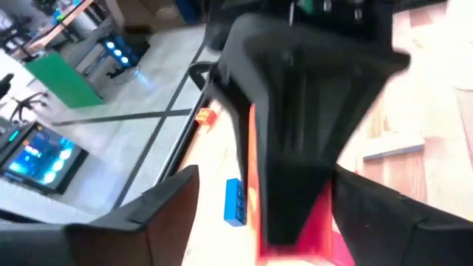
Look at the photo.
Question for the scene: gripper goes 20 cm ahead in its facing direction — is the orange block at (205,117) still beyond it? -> yep
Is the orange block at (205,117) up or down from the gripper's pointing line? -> Go down.
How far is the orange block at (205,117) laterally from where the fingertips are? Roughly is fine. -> Close to 0.08 m left.
